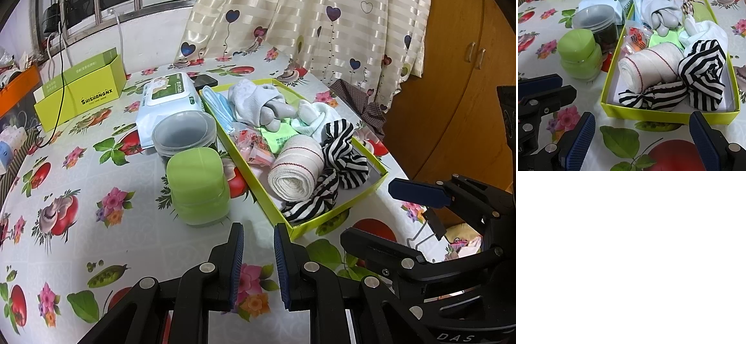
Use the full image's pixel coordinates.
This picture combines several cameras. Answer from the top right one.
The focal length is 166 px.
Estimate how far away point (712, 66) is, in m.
0.176
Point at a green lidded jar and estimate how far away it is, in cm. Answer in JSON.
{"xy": [579, 55], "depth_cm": 19.2}
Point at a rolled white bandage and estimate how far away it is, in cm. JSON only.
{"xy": [649, 65], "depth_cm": 17.7}
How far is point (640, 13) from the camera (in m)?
0.279
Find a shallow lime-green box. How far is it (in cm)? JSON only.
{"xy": [668, 117], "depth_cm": 16.6}
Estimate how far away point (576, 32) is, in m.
0.213
